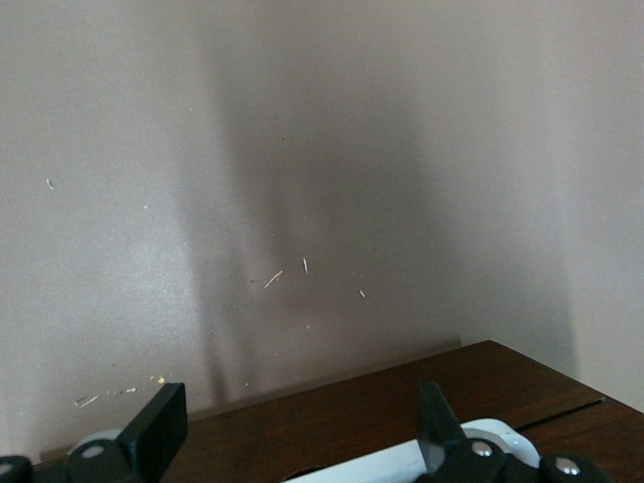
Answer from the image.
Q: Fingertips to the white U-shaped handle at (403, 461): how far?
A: about 5 cm
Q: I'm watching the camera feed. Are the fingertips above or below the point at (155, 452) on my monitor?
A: above
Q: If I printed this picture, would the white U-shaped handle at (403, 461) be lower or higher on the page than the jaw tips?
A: lower
